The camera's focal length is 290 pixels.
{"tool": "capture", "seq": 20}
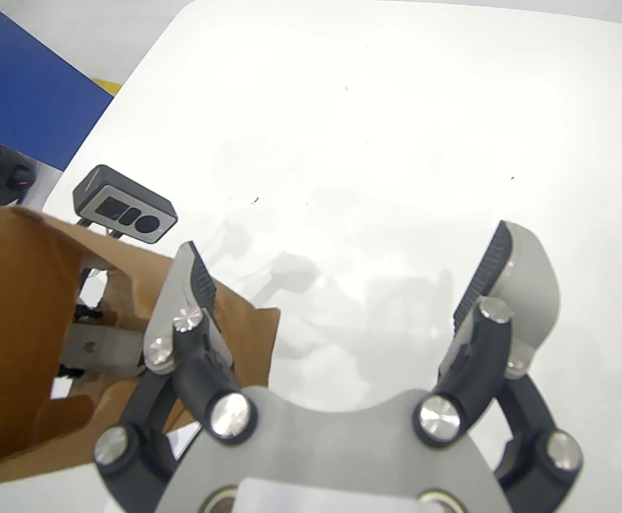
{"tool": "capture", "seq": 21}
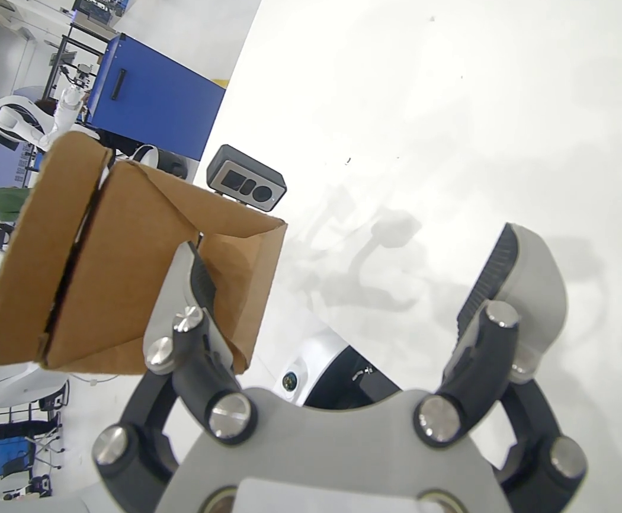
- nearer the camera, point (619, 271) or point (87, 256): Point (87, 256).
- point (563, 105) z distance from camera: 21.8 cm.
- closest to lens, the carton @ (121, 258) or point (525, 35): The carton @ (121, 258).
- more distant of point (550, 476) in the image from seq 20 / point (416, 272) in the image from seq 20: Point (416, 272) in the image from seq 20.
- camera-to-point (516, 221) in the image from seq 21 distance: 23.8 cm.
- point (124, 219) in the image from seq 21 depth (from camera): 12.3 cm.
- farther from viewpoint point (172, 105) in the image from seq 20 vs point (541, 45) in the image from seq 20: Point (172, 105) in the image from seq 20.
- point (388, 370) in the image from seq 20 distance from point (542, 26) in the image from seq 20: 46.2 cm.
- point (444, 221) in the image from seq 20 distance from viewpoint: 29.4 cm.
